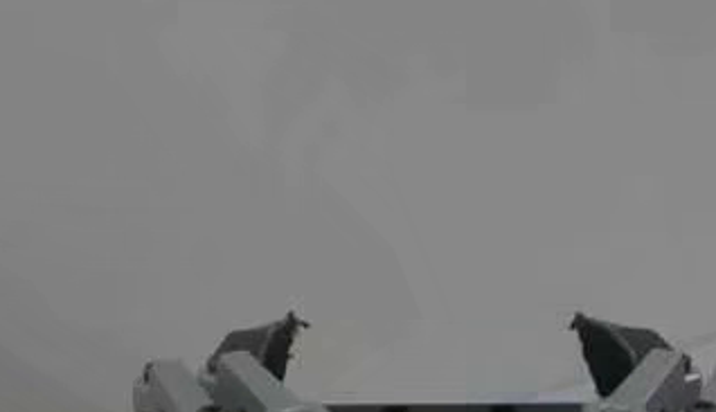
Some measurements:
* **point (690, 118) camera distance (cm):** 58.8
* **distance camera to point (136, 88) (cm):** 58.6
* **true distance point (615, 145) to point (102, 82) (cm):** 41.4
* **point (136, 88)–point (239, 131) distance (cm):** 8.7
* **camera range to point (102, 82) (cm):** 58.5
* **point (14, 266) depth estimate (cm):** 62.4
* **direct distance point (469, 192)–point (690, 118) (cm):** 19.1
